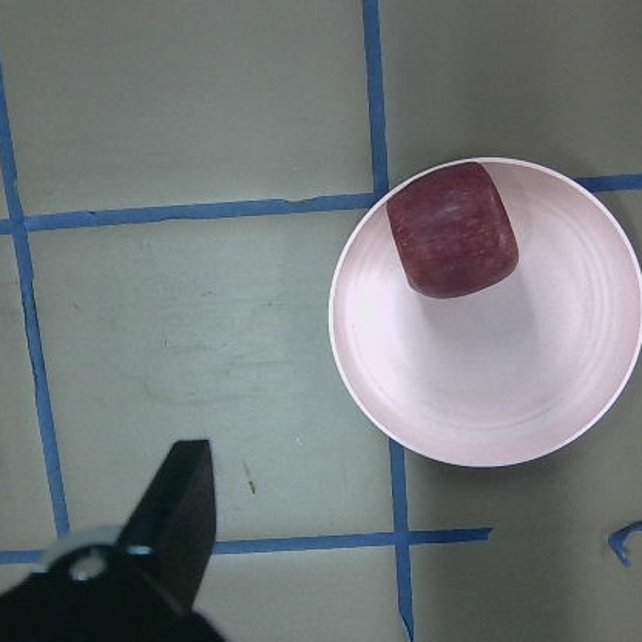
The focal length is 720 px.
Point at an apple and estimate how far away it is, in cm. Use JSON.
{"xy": [451, 229], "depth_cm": 38.7}
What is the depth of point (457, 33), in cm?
44.6
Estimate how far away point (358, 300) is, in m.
0.464
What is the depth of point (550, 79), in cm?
45.0
